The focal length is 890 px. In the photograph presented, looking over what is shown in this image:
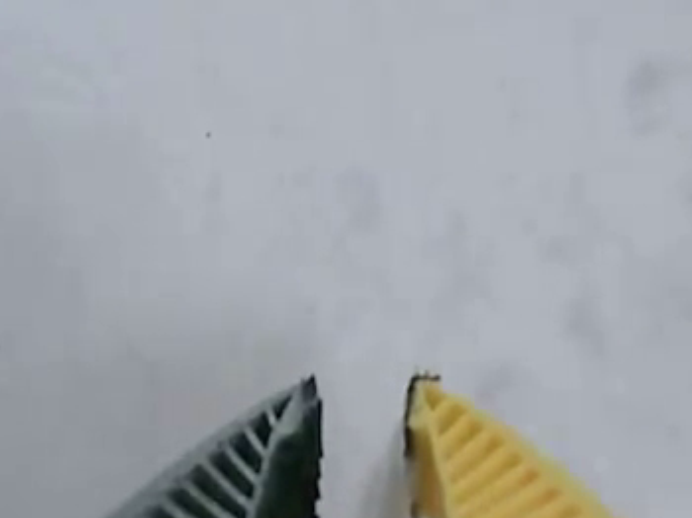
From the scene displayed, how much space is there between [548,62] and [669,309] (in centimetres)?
7.1

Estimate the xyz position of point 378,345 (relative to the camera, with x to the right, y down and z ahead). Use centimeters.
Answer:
(0.7, 1.8, 18.8)

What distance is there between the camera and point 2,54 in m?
0.24

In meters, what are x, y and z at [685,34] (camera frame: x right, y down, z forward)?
(0.085, -0.056, 0.219)

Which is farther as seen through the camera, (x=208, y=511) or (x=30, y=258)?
(x=30, y=258)

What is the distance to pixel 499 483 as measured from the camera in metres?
0.11

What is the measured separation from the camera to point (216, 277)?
200mm

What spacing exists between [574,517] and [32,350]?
0.13 metres

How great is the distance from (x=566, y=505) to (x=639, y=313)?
8.9 centimetres

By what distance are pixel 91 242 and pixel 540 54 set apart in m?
0.12

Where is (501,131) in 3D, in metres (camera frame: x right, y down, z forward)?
(0.037, -0.030, 0.211)

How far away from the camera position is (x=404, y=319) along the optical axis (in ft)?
0.62

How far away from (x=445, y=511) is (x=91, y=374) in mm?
106

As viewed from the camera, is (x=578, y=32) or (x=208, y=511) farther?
(x=578, y=32)

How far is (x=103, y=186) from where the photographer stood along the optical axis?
21.4cm

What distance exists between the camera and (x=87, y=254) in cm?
20.6

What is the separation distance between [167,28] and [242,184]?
0.06m

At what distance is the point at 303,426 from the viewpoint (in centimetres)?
12.3

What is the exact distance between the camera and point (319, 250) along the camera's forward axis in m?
0.20

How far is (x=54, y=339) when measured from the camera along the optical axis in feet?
0.65
